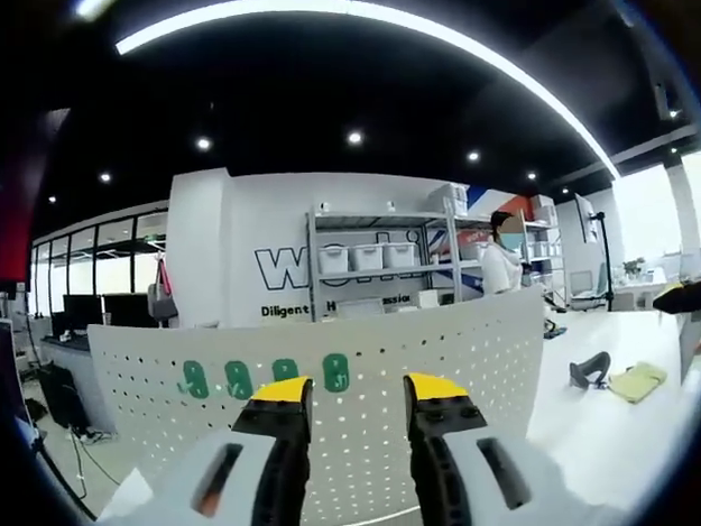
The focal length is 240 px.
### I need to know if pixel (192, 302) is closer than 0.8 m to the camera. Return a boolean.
False

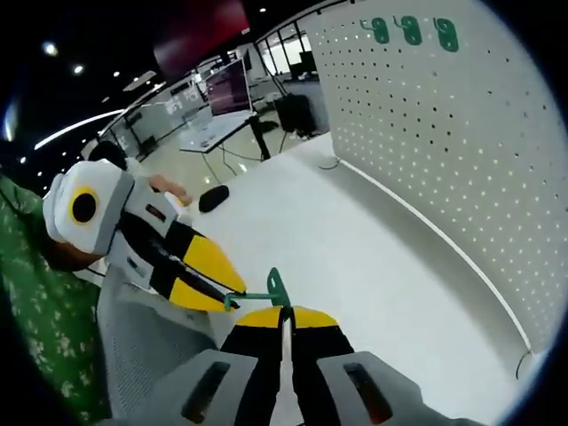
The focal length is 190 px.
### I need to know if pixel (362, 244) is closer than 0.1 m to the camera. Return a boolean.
False

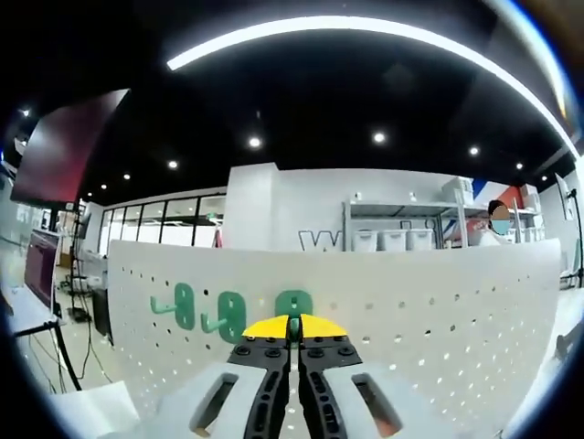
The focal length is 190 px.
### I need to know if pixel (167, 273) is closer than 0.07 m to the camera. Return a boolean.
False

